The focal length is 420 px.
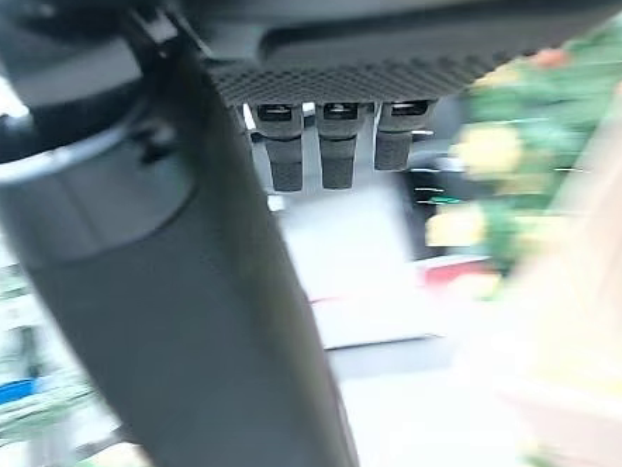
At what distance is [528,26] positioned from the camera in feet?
0.182

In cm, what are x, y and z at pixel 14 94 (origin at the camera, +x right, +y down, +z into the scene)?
(-3.6, -1.7, 4.9)

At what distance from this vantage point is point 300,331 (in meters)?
0.079

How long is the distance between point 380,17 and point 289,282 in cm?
4.5

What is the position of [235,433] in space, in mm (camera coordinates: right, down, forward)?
(-14, 37, 78)

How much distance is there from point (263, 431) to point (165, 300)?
3.5 cm

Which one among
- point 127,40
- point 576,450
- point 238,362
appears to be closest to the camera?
point 127,40

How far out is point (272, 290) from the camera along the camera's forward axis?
0.072 meters

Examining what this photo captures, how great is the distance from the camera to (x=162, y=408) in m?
0.070

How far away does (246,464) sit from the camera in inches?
3.20

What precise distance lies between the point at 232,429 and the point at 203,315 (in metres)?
0.027

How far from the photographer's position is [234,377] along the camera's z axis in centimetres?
7.1

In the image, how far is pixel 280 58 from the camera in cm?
6.1

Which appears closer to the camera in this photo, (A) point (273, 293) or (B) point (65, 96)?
(B) point (65, 96)

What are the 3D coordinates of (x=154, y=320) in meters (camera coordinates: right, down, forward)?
(-0.023, 0.013, 0.062)

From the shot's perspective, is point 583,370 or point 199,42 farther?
point 583,370

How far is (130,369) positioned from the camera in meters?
0.065

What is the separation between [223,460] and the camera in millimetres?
80

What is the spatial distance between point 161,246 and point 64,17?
0.099ft

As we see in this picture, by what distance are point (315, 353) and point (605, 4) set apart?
0.069m

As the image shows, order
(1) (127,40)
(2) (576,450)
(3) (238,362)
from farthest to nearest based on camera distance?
(2) (576,450) → (3) (238,362) → (1) (127,40)

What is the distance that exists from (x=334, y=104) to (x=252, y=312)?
0.278 ft

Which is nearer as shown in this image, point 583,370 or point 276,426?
point 276,426
